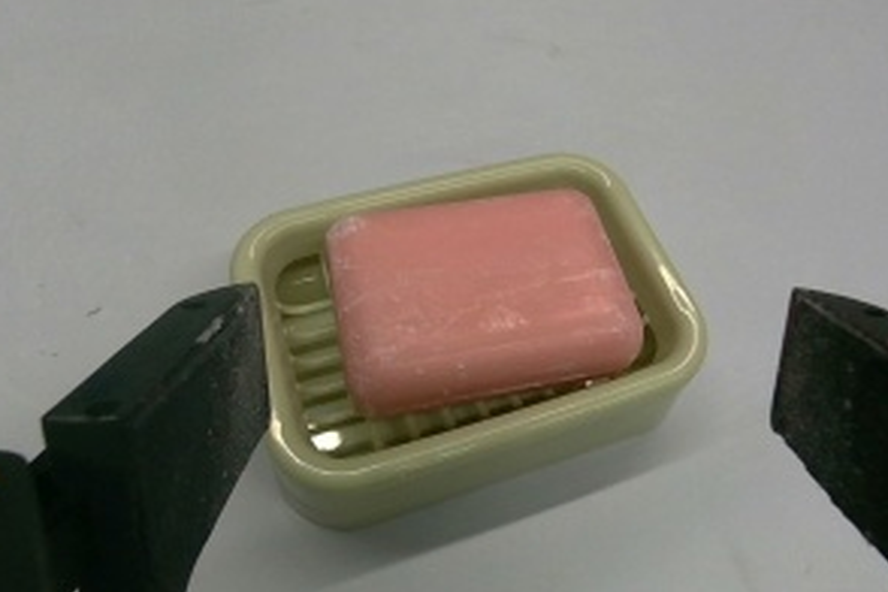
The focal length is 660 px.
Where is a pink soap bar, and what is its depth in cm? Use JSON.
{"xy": [481, 291], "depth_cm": 16.5}
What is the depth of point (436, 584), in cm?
17.1
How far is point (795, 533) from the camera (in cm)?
18.6
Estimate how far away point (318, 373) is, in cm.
17.8
